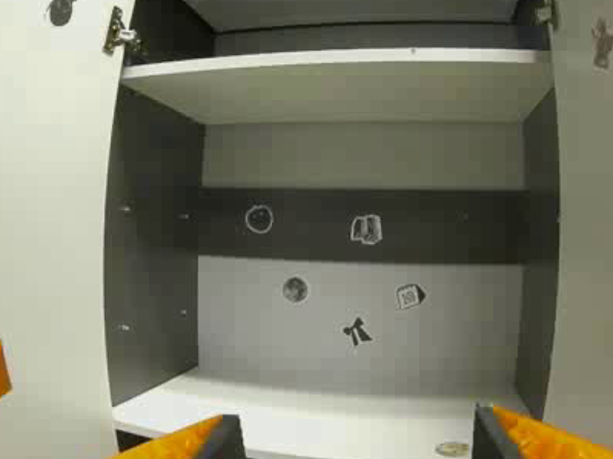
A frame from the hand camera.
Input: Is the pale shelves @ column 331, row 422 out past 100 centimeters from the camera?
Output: no
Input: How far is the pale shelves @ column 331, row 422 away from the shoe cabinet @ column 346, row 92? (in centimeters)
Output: 45.6 centimeters
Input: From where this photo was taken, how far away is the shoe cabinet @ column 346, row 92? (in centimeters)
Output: 56.8 centimeters
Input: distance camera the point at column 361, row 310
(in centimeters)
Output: 71.9 centimeters
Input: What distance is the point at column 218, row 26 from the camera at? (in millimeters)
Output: 743 millimeters
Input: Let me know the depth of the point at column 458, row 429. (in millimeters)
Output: 510 millimeters
